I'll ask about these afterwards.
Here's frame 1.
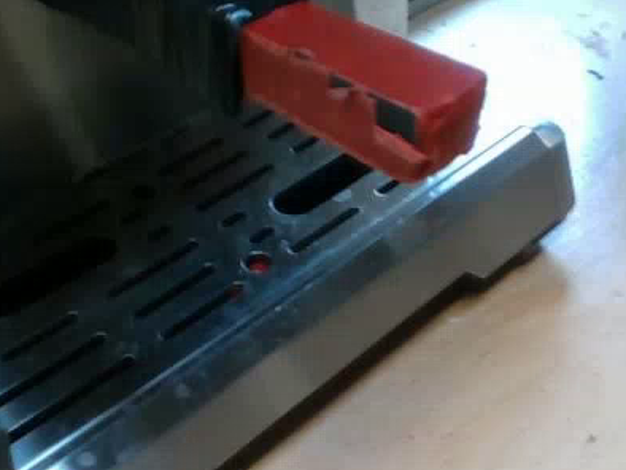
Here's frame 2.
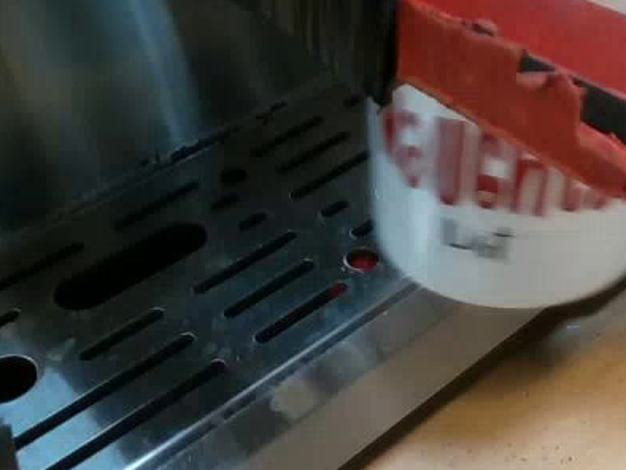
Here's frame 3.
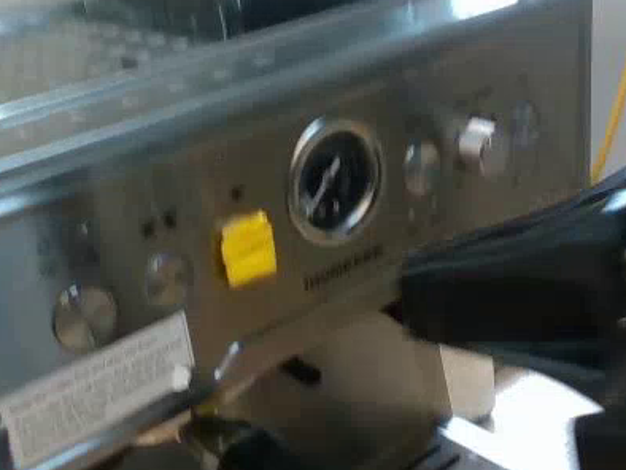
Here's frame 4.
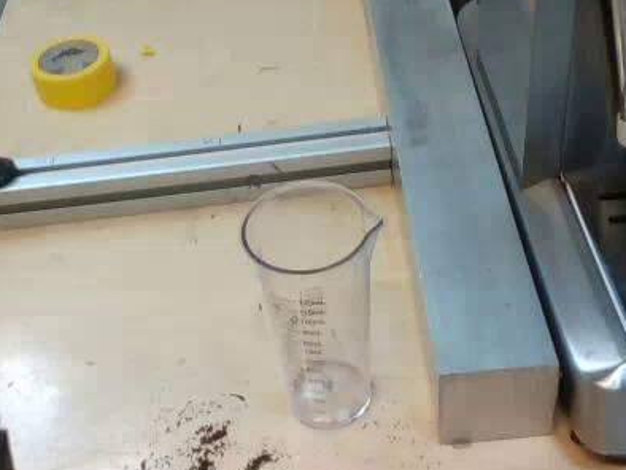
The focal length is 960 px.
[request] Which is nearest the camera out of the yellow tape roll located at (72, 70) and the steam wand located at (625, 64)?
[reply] the steam wand
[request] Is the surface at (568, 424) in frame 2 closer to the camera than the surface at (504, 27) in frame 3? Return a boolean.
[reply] true
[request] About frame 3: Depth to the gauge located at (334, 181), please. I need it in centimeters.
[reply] 34.3cm
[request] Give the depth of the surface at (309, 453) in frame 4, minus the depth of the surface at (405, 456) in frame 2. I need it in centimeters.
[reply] 12.0cm
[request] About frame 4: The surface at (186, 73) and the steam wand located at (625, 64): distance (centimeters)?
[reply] 34.7cm
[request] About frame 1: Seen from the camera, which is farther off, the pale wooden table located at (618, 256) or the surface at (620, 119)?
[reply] the surface at (620, 119)
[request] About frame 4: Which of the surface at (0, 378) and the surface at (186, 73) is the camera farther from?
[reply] the surface at (186, 73)
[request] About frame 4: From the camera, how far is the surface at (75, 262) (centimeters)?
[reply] 55.5cm
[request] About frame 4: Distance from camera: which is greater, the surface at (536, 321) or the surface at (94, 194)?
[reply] the surface at (94, 194)
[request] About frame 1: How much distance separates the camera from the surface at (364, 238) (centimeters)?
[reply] 36.0cm
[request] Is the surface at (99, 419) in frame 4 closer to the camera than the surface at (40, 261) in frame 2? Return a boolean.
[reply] false
